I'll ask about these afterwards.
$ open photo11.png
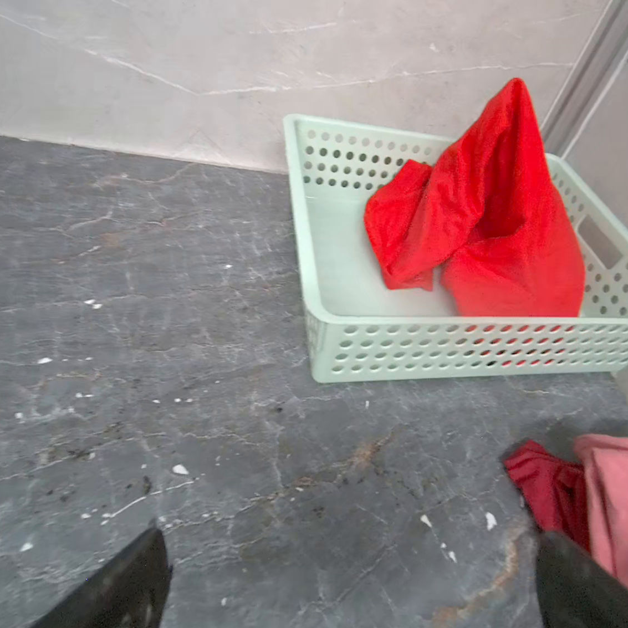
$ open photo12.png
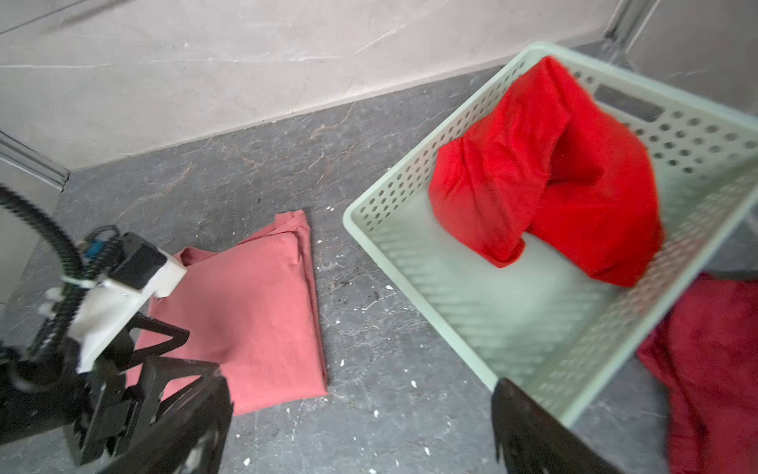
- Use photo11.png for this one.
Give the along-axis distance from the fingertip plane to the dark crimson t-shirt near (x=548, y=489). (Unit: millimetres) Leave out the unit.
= 122
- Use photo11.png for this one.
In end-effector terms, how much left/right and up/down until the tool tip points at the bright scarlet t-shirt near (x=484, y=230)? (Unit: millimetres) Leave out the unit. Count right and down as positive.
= (+126, -8)
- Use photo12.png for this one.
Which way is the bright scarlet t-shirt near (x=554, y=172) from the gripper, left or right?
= right
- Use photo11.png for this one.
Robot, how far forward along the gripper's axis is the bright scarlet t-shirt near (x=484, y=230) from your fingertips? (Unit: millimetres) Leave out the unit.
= 295
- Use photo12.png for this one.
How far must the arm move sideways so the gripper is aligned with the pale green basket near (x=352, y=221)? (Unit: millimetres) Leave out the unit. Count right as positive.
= -9
